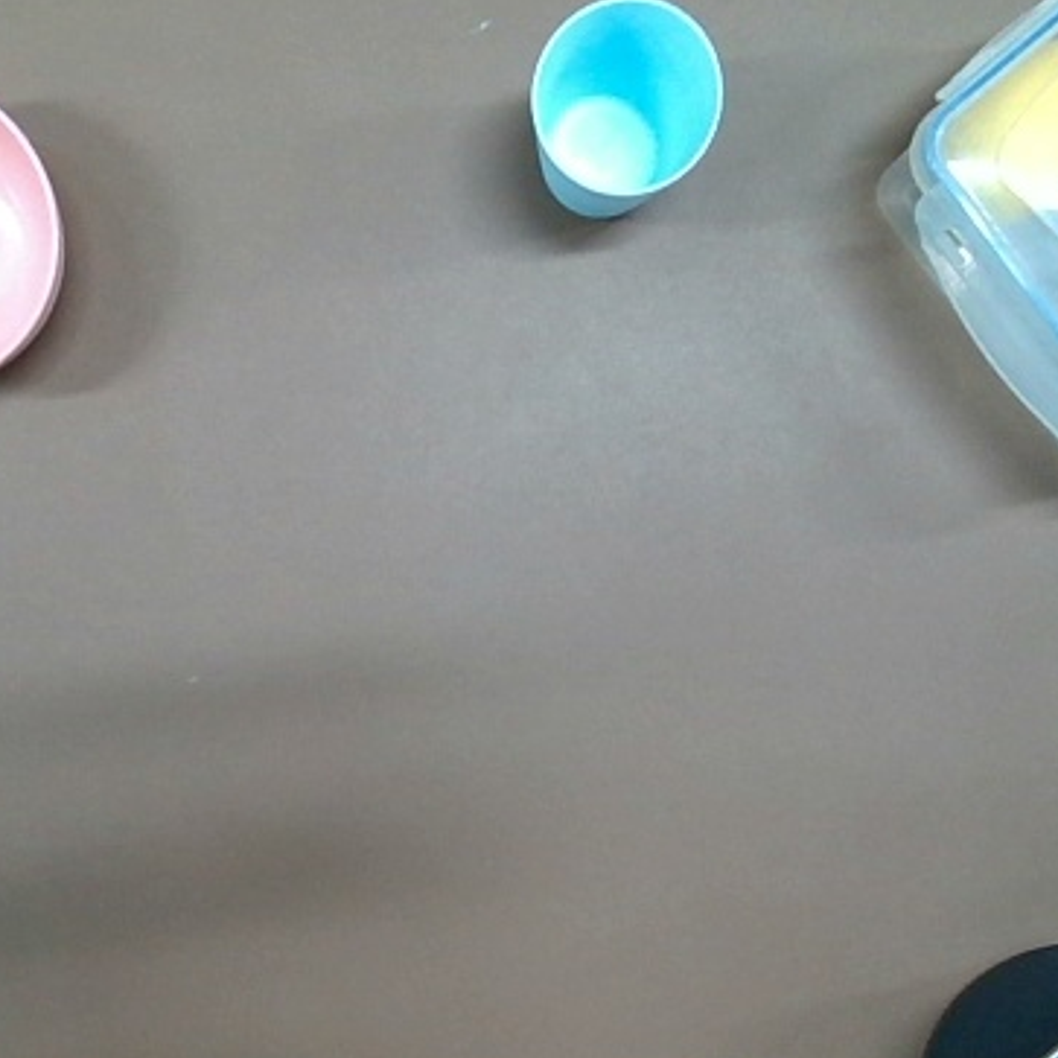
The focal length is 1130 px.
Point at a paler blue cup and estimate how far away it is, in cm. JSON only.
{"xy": [631, 80], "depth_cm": 50.6}
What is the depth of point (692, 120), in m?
0.488
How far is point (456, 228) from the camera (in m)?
0.531
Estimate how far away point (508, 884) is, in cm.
58.3
